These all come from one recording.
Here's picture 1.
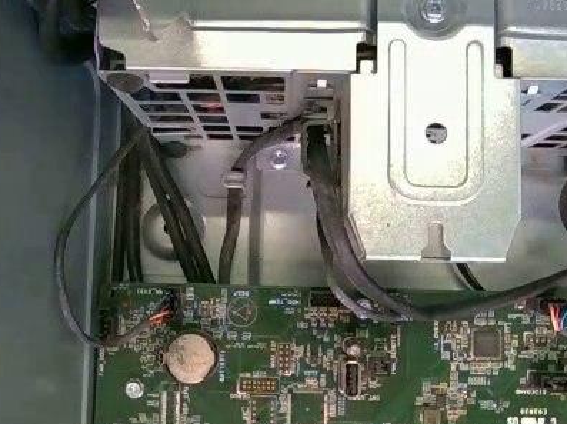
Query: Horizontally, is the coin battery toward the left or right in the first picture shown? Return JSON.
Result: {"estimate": "left"}
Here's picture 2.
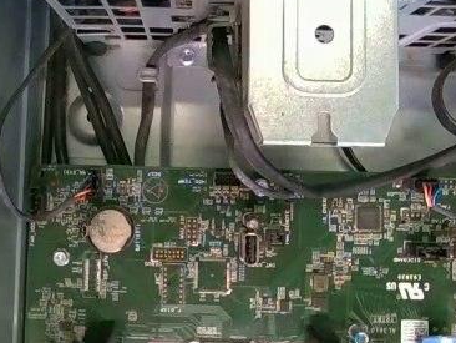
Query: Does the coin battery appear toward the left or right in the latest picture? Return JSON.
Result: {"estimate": "left"}
